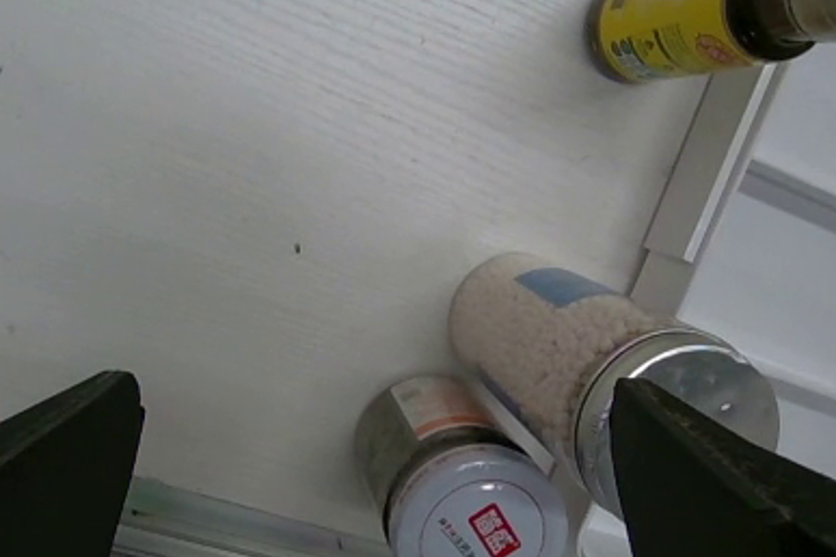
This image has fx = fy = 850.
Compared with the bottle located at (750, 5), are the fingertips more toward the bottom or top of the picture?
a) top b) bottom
b) bottom
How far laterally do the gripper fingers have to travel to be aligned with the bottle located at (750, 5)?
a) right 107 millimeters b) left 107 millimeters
a) right 107 millimeters
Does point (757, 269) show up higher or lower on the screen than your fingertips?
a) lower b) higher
b) higher
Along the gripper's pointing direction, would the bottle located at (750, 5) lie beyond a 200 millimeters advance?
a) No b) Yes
a) No
